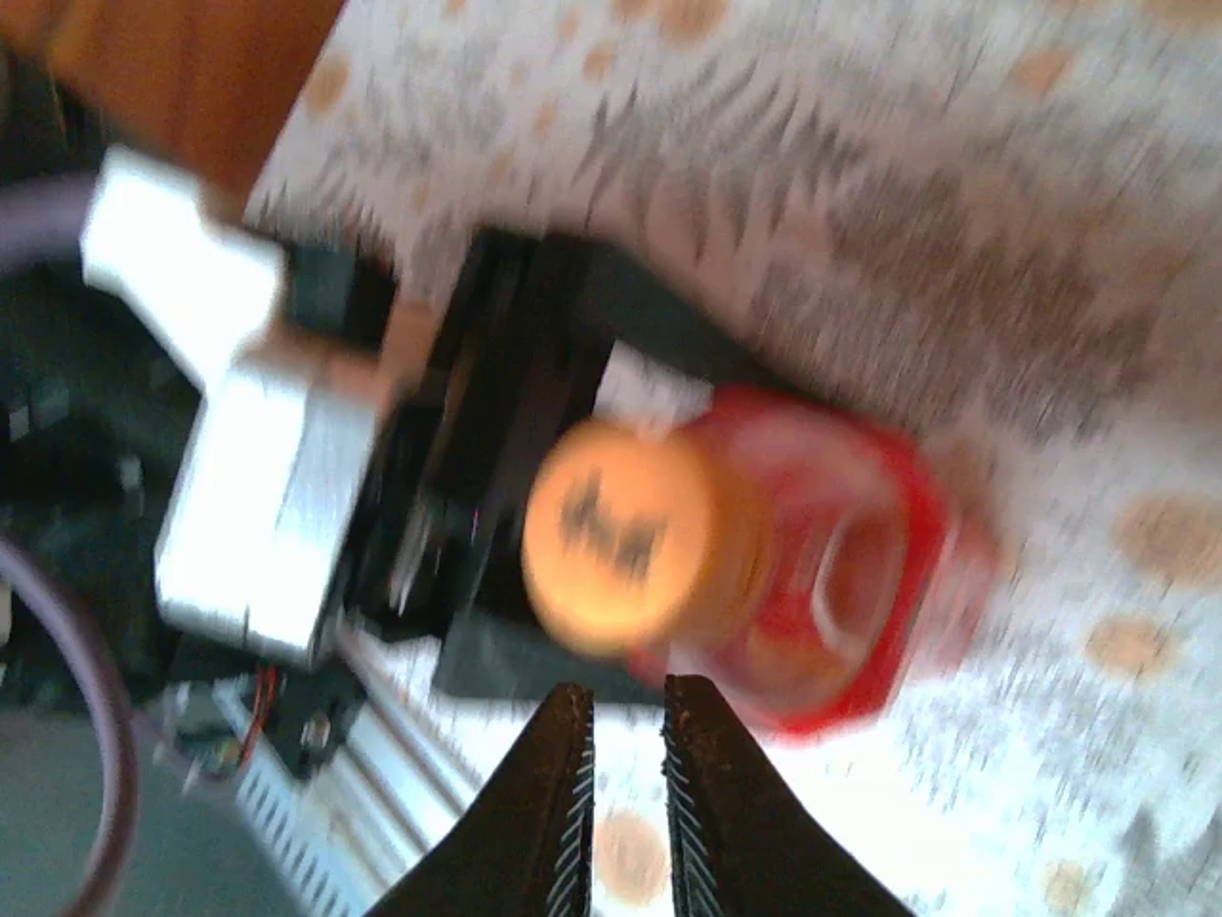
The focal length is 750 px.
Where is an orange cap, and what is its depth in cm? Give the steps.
Location: (642, 539)
Opposite edges: (526, 526), (762, 564)
Apparent size = sqrt((762 - 526)^2 + (564 - 526)^2) = 239 px
Actual size ≈ 3.1 cm
Distance from the camera = focal length * actual size / apparent size = 750 * 3.1 / 239 = 9.7 cm
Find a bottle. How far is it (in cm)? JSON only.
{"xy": [816, 558], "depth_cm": 11.7}
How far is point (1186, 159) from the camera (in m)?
0.260
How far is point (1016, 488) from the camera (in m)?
0.269
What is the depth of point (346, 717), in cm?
40.0
